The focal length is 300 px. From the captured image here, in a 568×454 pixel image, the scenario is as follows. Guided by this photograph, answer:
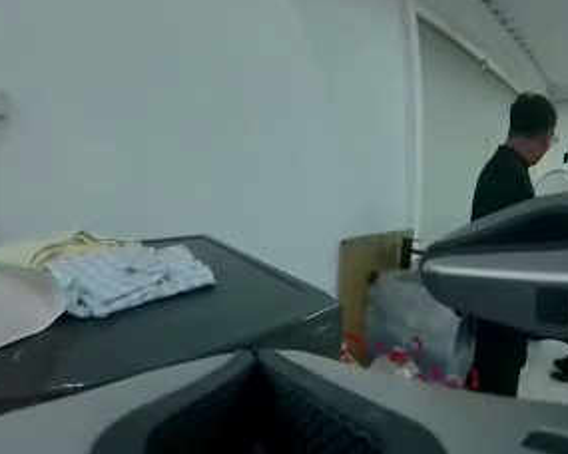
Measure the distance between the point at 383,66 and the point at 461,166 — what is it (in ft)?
4.725

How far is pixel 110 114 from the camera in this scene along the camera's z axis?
76.5cm

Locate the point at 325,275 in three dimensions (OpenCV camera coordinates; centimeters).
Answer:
(20.1, 23.3, 143.3)

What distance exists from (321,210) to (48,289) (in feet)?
3.855

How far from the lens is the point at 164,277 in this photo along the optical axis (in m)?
0.371

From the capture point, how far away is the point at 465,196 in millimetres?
2588

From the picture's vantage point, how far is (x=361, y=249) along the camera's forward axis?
60.77 inches

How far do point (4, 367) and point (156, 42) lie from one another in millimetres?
961

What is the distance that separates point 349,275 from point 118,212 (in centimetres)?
112.6

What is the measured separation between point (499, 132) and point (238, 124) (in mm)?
3547

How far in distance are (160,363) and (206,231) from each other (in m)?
0.820

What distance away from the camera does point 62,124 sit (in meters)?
0.688

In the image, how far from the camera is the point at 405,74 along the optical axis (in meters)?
1.644

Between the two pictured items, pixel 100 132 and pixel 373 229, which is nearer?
pixel 100 132

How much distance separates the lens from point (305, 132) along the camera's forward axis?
1.230 m

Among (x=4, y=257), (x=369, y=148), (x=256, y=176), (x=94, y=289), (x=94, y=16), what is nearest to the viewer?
(x=94, y=289)

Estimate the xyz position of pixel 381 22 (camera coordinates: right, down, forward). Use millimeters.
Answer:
(570, -1127, 1459)

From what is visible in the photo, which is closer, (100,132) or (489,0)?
(100,132)

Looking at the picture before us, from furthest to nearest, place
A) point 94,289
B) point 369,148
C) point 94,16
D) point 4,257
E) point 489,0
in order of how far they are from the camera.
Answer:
point 489,0, point 369,148, point 94,16, point 4,257, point 94,289

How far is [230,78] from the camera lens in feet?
3.217

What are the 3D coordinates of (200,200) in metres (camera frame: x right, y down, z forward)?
(-0.284, -0.091, 0.992)

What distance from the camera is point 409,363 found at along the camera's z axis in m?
1.111

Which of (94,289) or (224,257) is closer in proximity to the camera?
(94,289)
